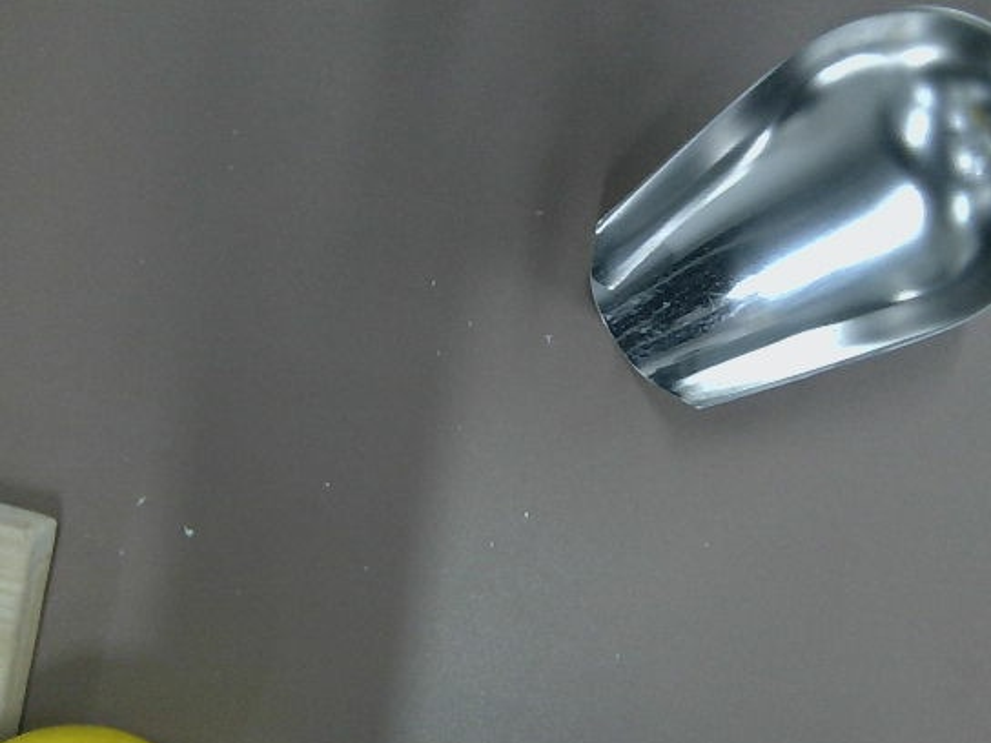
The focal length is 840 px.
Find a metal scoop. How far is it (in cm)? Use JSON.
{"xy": [837, 193], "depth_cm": 26.8}
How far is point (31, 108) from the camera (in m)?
0.282
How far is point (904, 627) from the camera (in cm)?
30.3
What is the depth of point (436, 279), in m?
0.289
